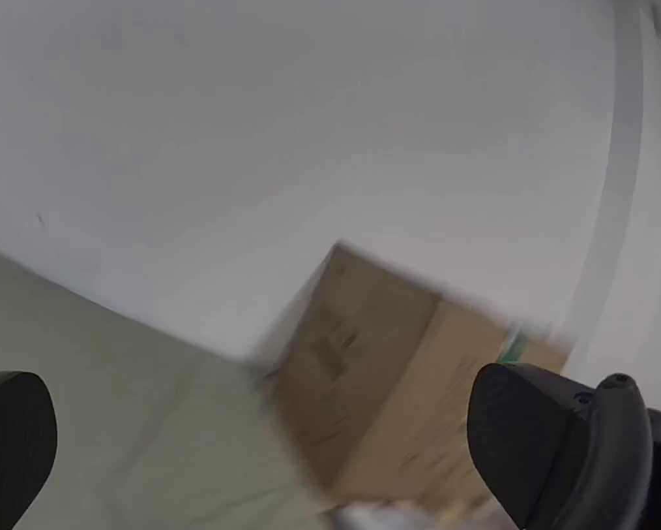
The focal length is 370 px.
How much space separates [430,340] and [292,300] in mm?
629

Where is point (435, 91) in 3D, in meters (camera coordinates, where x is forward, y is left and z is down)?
(1.280, -0.421, -0.634)

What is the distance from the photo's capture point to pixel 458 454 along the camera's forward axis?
0.810 meters

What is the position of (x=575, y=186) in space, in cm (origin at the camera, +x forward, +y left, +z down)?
(168.4, -131.0, -33.9)

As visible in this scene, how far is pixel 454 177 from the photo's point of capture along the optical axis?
138.1 centimetres

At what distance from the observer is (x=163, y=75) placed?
0.955 metres

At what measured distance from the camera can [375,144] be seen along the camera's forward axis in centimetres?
123.9

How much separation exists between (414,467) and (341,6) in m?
1.399

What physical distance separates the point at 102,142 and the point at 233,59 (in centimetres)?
49.8

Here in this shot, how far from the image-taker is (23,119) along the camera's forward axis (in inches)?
32.14

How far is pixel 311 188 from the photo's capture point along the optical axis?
3.913ft

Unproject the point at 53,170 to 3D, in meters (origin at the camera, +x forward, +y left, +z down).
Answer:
(0.892, 0.845, -0.264)

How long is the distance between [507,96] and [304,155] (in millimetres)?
974

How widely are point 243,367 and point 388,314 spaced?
61.6cm

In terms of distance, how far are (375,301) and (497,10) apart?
1428mm

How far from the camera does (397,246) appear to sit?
134.8cm

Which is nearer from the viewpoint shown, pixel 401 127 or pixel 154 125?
pixel 154 125

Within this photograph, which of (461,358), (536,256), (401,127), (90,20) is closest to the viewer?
(461,358)

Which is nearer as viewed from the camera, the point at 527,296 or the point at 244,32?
the point at 244,32

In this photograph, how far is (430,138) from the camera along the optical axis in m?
1.311

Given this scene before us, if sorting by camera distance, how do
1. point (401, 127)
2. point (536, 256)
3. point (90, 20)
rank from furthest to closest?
point (536, 256), point (401, 127), point (90, 20)

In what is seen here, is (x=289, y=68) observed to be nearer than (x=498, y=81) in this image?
Yes

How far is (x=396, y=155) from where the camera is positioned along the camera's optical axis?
4.183 ft
